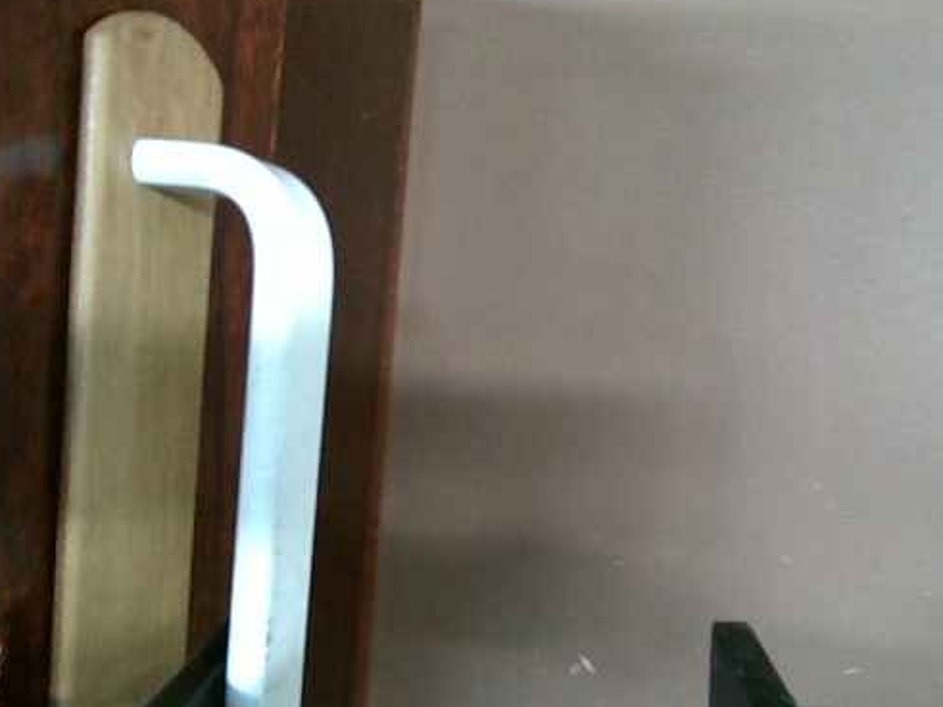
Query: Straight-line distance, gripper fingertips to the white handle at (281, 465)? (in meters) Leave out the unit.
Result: 0.074
